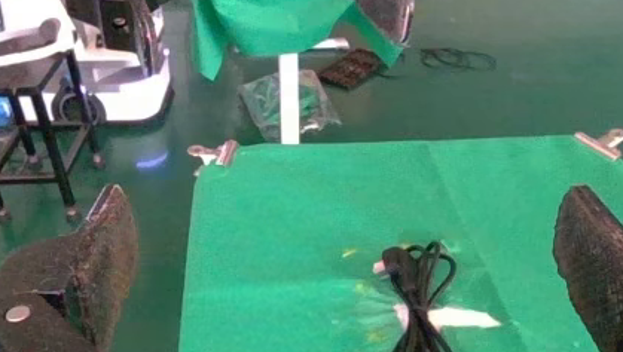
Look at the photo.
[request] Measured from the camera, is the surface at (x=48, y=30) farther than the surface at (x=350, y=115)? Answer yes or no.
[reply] no
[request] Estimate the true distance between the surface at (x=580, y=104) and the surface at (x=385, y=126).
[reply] 0.75 metres
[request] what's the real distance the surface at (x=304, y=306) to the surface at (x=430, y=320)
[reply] 0.13 metres
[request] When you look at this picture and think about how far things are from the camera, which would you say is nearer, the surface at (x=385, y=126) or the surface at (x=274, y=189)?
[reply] the surface at (x=274, y=189)
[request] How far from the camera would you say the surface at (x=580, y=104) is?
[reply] 2.40 metres
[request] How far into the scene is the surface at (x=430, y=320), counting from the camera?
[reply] 0.65 metres
